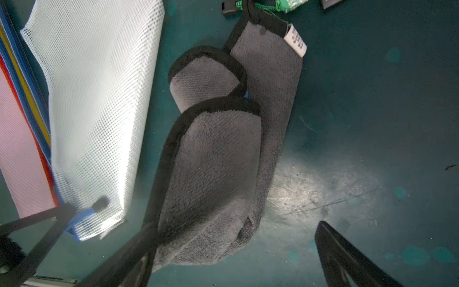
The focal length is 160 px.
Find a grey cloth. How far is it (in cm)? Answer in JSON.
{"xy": [204, 81], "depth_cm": 14.2}
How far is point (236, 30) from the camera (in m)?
0.15
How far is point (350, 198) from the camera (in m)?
0.15
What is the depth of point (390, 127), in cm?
13.0
